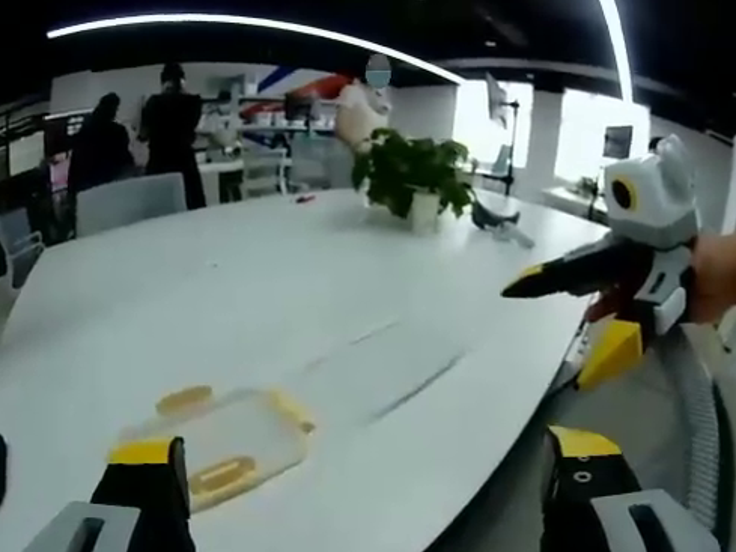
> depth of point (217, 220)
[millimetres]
Looks like 932mm.
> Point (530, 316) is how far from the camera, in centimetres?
50.4cm from the camera.
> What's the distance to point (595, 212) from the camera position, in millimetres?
That's 2574mm.
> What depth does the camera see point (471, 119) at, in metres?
Somewhere near 5.138m.
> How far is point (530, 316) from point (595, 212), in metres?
approx 2.966m
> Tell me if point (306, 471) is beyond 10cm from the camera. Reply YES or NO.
YES.
